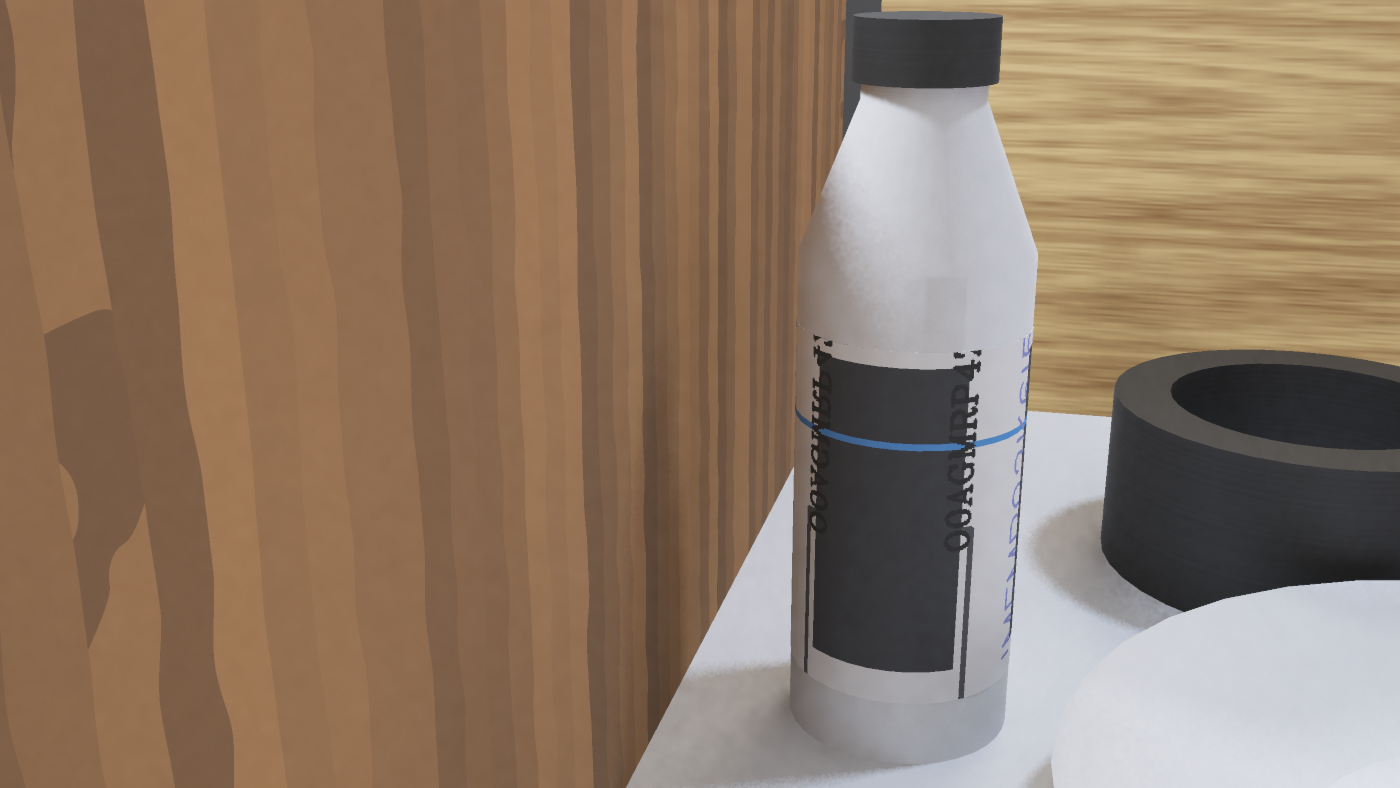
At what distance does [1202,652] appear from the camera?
0.325m

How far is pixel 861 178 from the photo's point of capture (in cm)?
28.9

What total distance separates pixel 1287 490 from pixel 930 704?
4.58 inches

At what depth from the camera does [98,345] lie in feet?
0.412

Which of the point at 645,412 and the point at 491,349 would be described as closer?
the point at 491,349

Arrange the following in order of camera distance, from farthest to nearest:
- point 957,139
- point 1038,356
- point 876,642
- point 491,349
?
point 1038,356 → point 876,642 → point 957,139 → point 491,349

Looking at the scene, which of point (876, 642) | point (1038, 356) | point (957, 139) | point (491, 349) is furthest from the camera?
point (1038, 356)

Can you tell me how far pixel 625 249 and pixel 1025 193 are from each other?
0.558m

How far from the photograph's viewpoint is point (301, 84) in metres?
0.156

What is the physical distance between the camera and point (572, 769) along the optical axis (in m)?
0.269

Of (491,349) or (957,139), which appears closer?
(491,349)

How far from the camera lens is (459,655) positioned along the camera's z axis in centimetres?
21.1

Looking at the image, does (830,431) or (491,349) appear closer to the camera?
(491,349)

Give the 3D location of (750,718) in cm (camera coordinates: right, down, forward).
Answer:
(1.2, 7.6, 33.4)

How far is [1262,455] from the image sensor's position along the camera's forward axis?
0.363 m

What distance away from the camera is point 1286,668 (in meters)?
0.327

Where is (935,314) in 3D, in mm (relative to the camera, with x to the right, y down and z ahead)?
(47, -16, 284)

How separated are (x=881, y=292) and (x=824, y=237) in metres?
0.018

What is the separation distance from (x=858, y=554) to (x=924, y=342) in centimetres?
4.9

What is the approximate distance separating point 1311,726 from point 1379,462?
0.259 feet

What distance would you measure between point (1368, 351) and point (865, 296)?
589 mm

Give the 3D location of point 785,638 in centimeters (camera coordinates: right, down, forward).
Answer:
(2.2, 6.3, 37.2)

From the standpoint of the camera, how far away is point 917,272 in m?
0.282
